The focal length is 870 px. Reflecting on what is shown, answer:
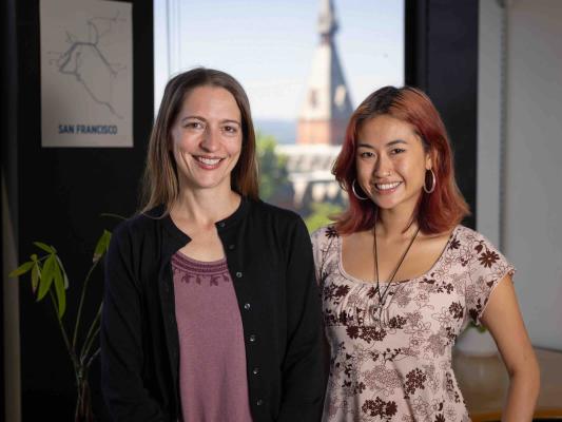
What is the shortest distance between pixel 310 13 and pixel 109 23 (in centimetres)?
99

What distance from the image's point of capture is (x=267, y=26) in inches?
139

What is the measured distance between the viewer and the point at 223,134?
1.82 metres

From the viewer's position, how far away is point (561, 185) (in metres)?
3.86

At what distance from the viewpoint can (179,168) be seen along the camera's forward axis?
1.86m

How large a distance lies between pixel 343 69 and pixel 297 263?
2108 millimetres

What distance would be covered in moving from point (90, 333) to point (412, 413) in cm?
131

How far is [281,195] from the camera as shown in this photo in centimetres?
367

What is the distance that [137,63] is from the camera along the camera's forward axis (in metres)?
3.09

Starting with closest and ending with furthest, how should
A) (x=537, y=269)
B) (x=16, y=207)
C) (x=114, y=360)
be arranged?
(x=114, y=360) → (x=16, y=207) → (x=537, y=269)

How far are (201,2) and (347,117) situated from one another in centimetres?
91

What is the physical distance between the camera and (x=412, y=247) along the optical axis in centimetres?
201

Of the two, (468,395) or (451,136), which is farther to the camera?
(451,136)

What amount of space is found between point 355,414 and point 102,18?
5.61ft

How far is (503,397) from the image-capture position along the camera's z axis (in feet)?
9.49

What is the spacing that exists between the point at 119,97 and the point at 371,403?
1605 millimetres

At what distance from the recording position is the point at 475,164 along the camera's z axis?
13.4 feet

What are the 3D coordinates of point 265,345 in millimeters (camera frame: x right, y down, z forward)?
(-33, 280, 1810)

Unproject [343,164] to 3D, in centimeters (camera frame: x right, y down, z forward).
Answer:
(15, -11, 205)

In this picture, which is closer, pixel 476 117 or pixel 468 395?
pixel 468 395

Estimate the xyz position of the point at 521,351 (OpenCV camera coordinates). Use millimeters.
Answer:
(534, 313, 1927)

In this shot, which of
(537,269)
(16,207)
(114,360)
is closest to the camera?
(114,360)

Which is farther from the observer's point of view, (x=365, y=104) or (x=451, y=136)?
(x=451, y=136)
